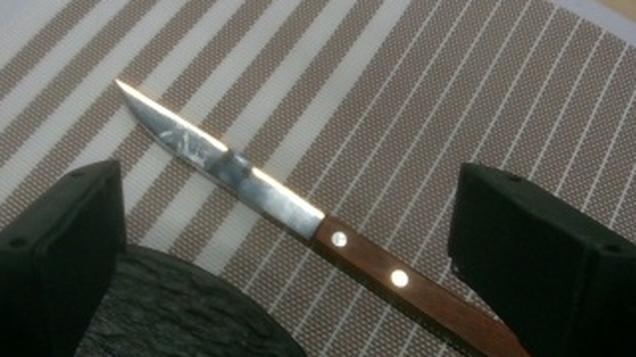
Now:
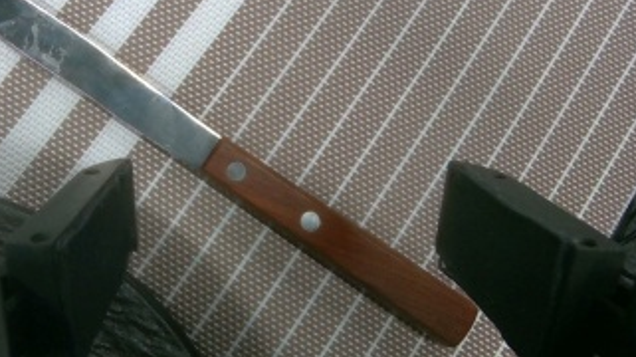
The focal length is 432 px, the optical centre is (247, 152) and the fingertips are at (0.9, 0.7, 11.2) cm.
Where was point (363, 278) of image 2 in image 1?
[446, 326]
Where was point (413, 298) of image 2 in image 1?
[491, 344]
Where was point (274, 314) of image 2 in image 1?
out of view
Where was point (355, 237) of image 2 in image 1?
[435, 292]
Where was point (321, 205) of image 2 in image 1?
[407, 265]
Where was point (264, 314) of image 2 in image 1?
out of view
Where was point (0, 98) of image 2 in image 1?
[157, 186]
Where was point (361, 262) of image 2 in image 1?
[443, 312]
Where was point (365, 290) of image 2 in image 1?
[448, 340]
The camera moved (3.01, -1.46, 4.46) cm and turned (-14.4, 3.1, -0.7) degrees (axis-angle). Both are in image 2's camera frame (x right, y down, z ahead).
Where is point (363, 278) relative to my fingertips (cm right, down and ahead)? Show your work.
Same point in image 1: (446, 326)
Lens distortion: small
With the camera's turn undone = (446, 326) rotated by (14.4, -3.1, 0.7) degrees = (405, 209)
Shift in y = 209 - 278 = -69 px
Pixels from centre = 209 - 152 = 57 px
Depth = (focal length * move down - pixels from centre * move ahead) / shift = (432 * (-1.46) - 57 * 4.46) / (-69) = (-630.72 - 254.22) / (-69) = -884.94 / (-69) = 12.8 cm
Right of the camera = (x - centre x) * depth / focal length = (363 - 247) * 12.8 / 432 = 3.4 cm
Down from the camera = (y - centre y) * depth / focal length = (278 - 152) * 12.8 / 432 = 3.7 cm
Offset = (right, down, depth) - fingertips = (3.4, 3.7, 12.8) - (0.9, 0.7, 11.2) = (2.5, 3.0, 1.6) cm
Between the fingers? no
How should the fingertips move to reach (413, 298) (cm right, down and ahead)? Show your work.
Same point in image 1: (491, 344)
Lens distortion: small
With the camera's turn undone = (491, 344) rotated by (14.4, -3.1, 0.7) degrees = (443, 224)
Shift in y = 224 - 298 = -74 px
Pixels from centre = 224 - 152 = 72 px
Depth = (focal length * move down - pixels from centre * move ahead) / shift = (432 * (-1.46) - 72 * 4.46) / (-74) = (-630.72 - 321.12) / (-74) = -951.84 / (-74) = 12.9 cm
Right of the camera = (x - centre x) * depth / focal length = (413 - 247) * 12.9 / 432 = 5.0 cm
Down from the camera = (y - centre y) * depth / focal length = (298 - 152) * 12.9 / 432 = 4.4 cm
Offset = (right, down, depth) - fingertips = (5.0, 4.4, 12.9) - (0.9, 0.7, 11.2) = (4.1, 3.7, 1.7) cm
Between the fingers? no
